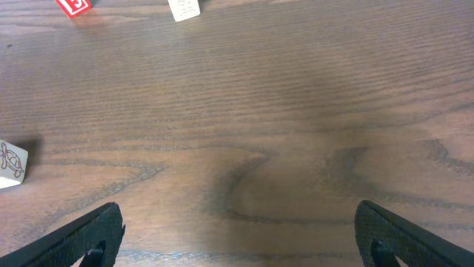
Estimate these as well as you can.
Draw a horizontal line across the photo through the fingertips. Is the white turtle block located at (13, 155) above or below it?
Above

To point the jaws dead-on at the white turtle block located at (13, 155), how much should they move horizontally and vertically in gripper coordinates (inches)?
Left: 7.1 in, then down: 1.0 in

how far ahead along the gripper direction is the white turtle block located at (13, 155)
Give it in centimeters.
9.4 cm

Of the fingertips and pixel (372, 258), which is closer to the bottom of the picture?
Pixel (372, 258)

